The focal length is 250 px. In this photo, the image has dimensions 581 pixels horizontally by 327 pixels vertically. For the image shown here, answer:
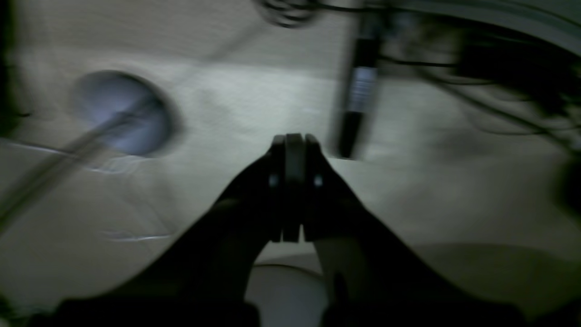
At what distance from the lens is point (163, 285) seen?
5.2 cm
